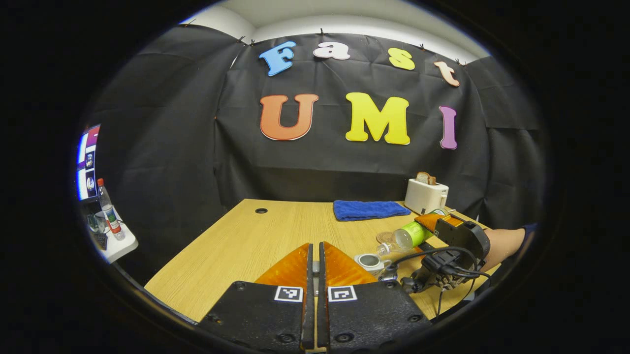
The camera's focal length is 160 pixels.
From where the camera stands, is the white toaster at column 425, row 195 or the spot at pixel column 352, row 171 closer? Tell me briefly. Pretty sure it's the white toaster at column 425, row 195.
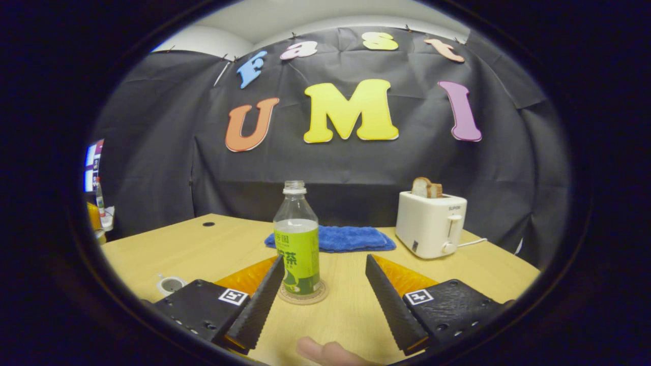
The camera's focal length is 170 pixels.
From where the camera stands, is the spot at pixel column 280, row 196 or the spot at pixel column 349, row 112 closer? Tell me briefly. Pretty sure it's the spot at pixel column 349, row 112.
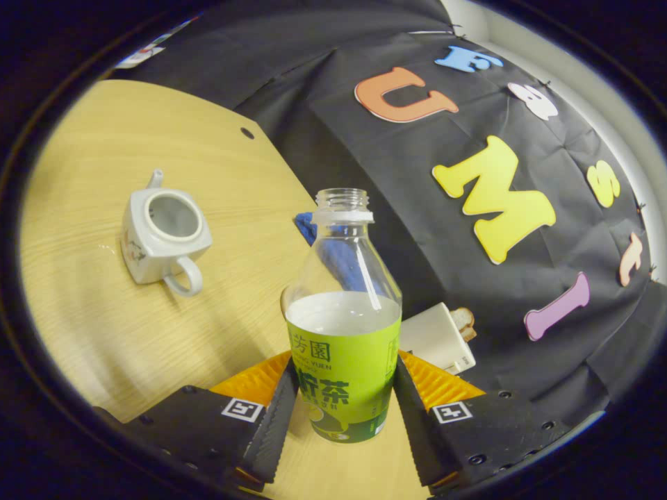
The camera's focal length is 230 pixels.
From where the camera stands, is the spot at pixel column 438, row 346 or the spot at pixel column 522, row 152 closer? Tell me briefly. Pretty sure it's the spot at pixel column 438, row 346.
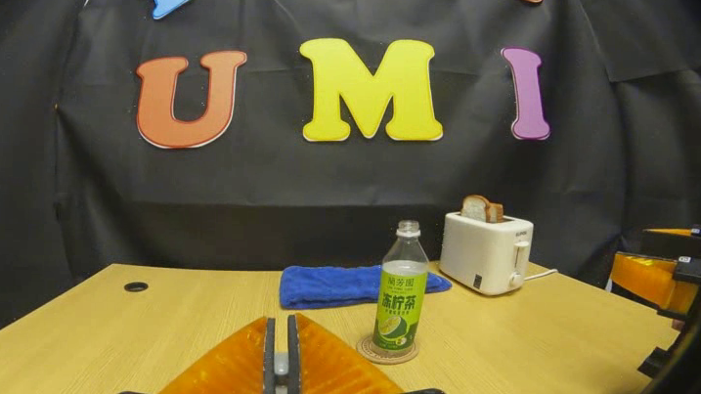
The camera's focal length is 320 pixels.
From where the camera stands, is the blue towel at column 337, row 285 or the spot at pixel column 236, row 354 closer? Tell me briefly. Pretty sure it's the spot at pixel column 236, row 354.
